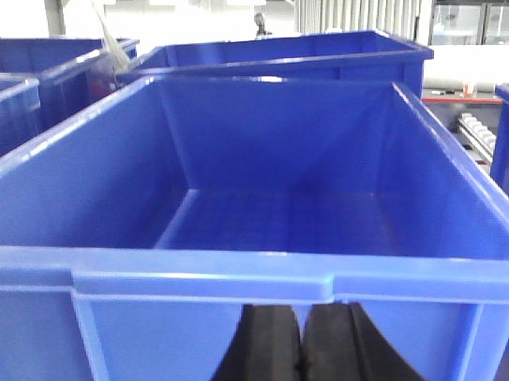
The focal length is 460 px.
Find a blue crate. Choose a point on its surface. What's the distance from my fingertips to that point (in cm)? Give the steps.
Where the fingertips would meet: pixel (299, 323), depth ≈ 12.0 cm
Blue crate: pixel (172, 60), depth ≈ 91.2 cm
Ahead = object depth - fingertip depth = 91.2 - 12.0 = 79.2 cm
Right of the fingertips ≈ -25.0 cm
Down from the fingertips ≈ -32.1 cm
Distance = √(ahead² + right² + down²) = √(79.2² + (-25.0)² + (-32.1)²) = 89.0 cm
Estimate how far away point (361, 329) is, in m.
0.101
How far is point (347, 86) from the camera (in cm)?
63.9
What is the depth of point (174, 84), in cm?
63.7
